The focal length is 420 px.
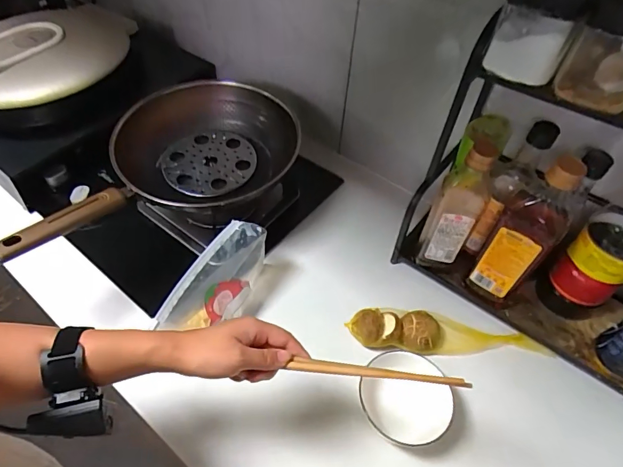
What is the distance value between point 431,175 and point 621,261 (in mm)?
255

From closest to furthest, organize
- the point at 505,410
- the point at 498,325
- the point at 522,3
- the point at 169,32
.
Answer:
the point at 522,3, the point at 505,410, the point at 498,325, the point at 169,32

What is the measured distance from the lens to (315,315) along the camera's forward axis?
2.206 ft

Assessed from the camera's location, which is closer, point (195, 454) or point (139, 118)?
point (195, 454)

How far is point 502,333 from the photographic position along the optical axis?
0.651 meters

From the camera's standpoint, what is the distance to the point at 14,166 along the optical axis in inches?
30.77

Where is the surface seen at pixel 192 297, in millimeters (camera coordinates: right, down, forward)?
(-166, 88, 574)

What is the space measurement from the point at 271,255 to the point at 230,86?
1.116ft

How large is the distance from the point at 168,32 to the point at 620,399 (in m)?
1.163

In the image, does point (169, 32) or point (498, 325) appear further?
point (169, 32)

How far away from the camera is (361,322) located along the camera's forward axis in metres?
0.612

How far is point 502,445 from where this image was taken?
571 mm

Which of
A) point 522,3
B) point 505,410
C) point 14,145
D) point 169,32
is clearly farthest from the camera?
point 169,32

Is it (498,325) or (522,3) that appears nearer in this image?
(522,3)

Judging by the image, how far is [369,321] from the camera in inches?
23.85

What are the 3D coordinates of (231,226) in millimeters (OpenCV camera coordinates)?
(-120, -11, 617)

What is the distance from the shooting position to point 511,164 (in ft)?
1.968

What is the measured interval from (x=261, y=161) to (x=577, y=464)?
2.049 ft

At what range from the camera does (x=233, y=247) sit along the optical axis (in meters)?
0.606

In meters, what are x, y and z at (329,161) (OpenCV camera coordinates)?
(0.035, -0.146, 0.856)

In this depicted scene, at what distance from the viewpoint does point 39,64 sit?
29.44 inches

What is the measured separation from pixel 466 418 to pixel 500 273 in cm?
20.3

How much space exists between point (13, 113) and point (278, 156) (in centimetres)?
48.0
